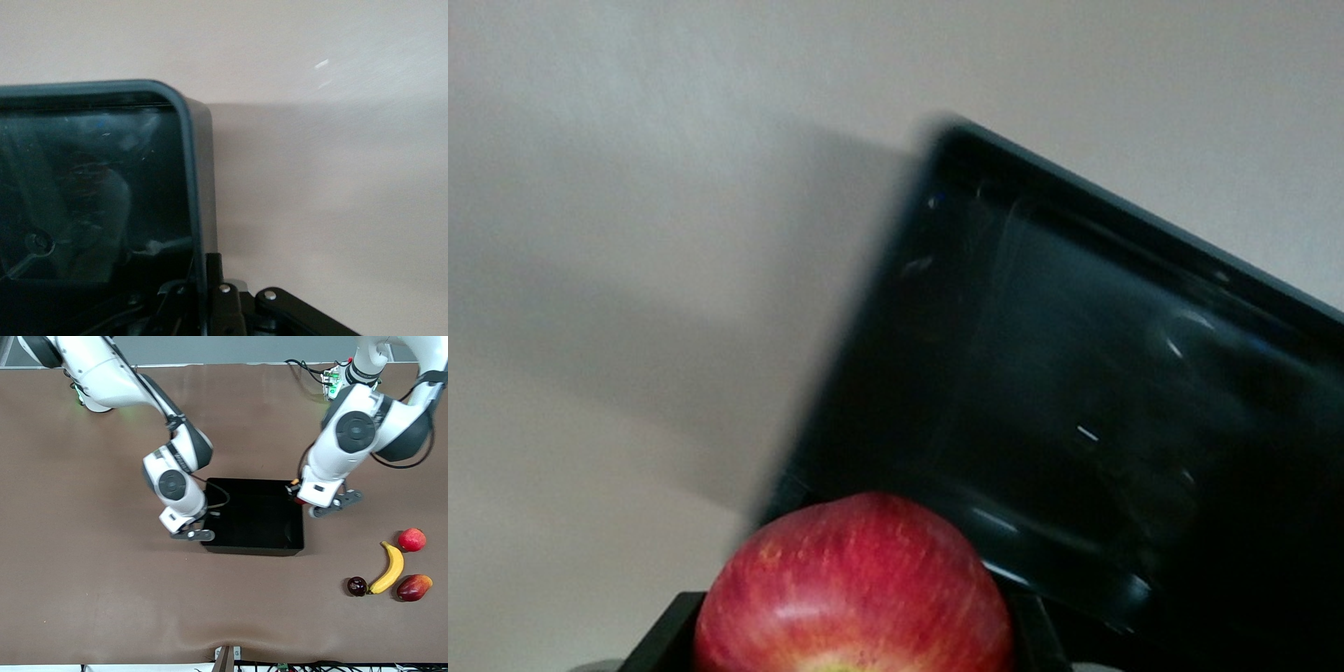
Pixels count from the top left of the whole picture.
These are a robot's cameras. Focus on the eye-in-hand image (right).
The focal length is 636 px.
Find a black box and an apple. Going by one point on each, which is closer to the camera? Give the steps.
Black box: pixel (1106, 425), depth ~ 40.4 cm
Apple: pixel (855, 628), depth ~ 12.3 cm
Comparison: 12.3 < 40.4
Closer: apple
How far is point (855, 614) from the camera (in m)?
0.123
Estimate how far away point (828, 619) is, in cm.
12.3
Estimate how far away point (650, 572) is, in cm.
45.4
